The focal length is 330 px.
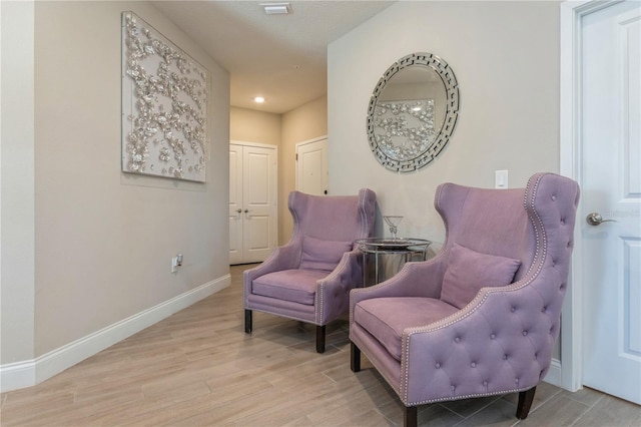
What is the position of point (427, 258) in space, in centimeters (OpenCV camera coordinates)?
(82, 34, 252)

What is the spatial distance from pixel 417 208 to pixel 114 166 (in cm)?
229

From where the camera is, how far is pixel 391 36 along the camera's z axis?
277 centimetres

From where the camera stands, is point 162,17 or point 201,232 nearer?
point 162,17

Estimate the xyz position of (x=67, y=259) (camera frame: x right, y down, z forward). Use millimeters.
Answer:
(-1559, 281, 2020)

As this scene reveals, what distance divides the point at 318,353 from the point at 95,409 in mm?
1244

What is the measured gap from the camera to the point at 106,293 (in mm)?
2312

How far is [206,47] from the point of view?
3.50m

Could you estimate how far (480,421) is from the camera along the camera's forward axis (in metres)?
1.48

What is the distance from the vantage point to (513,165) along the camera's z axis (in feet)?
6.39

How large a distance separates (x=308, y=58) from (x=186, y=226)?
2.32 m

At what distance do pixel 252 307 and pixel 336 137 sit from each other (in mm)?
1862

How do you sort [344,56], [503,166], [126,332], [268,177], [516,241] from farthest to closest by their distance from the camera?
[268,177] → [344,56] → [126,332] → [503,166] → [516,241]

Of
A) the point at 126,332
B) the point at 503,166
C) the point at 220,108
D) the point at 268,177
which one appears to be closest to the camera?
the point at 503,166

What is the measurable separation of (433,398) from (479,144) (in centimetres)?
156

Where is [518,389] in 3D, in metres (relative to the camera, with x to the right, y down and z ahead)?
(0.83, 0.74, 1.37)

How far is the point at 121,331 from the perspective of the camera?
7.92 ft

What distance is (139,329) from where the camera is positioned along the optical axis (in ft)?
8.52

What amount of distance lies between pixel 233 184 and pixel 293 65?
2373mm

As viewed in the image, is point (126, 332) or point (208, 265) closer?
point (126, 332)

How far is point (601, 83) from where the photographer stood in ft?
5.57

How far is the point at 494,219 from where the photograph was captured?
1755mm

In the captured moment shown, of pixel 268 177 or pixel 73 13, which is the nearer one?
pixel 73 13
